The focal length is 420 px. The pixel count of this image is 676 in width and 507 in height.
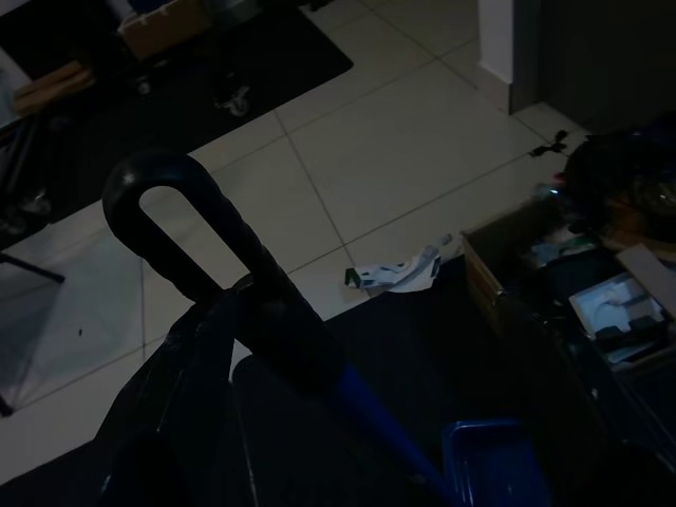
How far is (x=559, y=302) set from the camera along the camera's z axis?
0.63 m

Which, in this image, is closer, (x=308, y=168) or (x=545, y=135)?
(x=545, y=135)

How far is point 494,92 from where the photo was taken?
1.13m

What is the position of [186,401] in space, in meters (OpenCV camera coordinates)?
(-0.025, 0.025, 0.070)

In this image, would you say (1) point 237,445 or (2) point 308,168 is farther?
(2) point 308,168

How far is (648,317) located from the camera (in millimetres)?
565

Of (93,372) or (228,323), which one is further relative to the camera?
(93,372)

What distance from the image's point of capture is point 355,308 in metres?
0.90

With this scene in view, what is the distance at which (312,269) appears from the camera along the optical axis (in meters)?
1.01

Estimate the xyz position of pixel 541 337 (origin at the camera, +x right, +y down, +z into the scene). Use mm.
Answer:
(40, 17, 82)

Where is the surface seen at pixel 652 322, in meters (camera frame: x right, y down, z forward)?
(0.418, 0.095, 0.558)

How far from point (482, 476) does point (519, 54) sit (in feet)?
2.98

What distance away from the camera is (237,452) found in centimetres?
78.3

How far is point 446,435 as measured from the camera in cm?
59.9

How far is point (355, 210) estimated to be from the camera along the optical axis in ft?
3.55

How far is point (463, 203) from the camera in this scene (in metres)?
0.98

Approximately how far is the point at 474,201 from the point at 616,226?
36.5 centimetres

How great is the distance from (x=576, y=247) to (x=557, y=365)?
2.247ft

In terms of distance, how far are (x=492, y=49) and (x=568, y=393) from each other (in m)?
1.17

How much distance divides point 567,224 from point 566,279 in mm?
108

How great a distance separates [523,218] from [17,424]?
1.25 metres

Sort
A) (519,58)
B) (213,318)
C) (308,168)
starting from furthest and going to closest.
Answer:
1. (308,168)
2. (519,58)
3. (213,318)

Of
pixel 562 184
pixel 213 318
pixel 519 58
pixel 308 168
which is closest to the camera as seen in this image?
pixel 213 318
